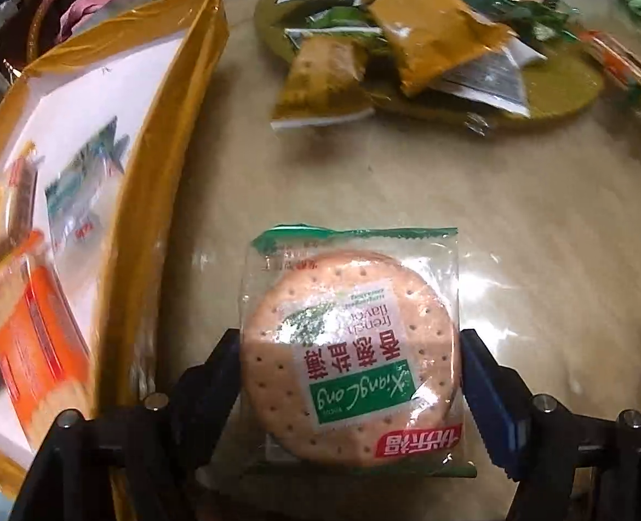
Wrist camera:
Say which is nearer to the lens: the spot at pixel (x=329, y=315) or the spot at pixel (x=107, y=142). Answer in a sentence.
Answer:
It looks like the spot at pixel (x=329, y=315) is nearer.
Let me know the depth of the spot at pixel (x=220, y=493). [inches] Tell me briefly.
Answer:
5.2 inches from the camera.
Would you say the spot at pixel (x=636, y=299) or the spot at pixel (x=121, y=223) is farther from the camera? Answer in a sentence.
Answer:
The spot at pixel (x=636, y=299) is the more distant one.
What's the z-distance of the spot at pixel (x=133, y=132) from the camera? [inches] Tell me briefly.
Answer:
Roughly 6.8 inches.
Estimate depth: the spot at pixel (x=513, y=121). [inches] Tell me briefly.
Answer:
Close to 6.6 inches.
How far apart are the spot at pixel (x=121, y=223) and the spot at pixel (x=636, y=299) in real space, point to point? [inches] Tell me briefly.
Answer:
roughly 10.4 inches
Give me the direct distance from the spot at pixel (x=107, y=142) to the spot at pixel (x=220, y=493). [inches] Tell me briefly.
Answer:
7.2 inches or so.
